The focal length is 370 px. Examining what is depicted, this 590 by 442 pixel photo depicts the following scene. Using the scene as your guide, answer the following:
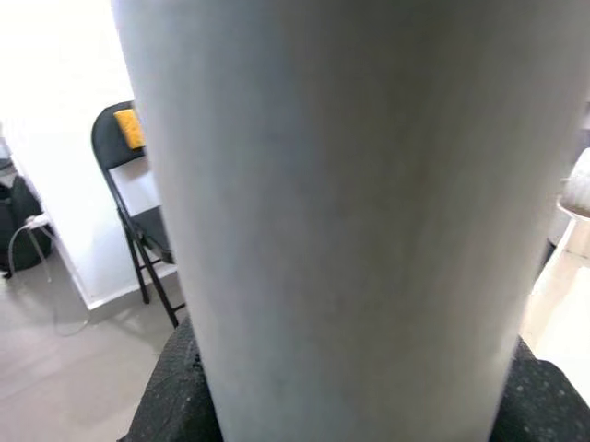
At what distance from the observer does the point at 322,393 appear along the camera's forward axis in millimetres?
56

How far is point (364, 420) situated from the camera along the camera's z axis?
58mm

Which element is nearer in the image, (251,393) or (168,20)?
(168,20)

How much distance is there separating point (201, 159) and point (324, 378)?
3.6 cm

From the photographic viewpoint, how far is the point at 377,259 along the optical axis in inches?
1.80

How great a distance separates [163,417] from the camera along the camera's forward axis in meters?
0.061

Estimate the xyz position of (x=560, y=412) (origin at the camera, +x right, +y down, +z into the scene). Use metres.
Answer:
(0.041, 0.030, 0.059)

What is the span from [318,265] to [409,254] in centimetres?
1.1

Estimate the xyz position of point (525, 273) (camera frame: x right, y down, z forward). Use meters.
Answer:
(0.032, 0.008, 0.052)

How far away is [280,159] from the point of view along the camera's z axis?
0.042m

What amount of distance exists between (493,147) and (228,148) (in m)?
0.030

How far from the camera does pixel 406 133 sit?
0.040 meters

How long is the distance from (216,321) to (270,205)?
23 mm

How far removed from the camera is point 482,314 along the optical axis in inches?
2.03

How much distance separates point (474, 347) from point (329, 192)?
0.033 meters

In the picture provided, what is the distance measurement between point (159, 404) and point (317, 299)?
35 millimetres

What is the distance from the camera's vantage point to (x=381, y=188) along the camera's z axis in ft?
0.138

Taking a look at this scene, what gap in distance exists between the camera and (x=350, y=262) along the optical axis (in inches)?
1.82

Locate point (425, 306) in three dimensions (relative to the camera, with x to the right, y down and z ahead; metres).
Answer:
(0.017, 0.011, 0.049)
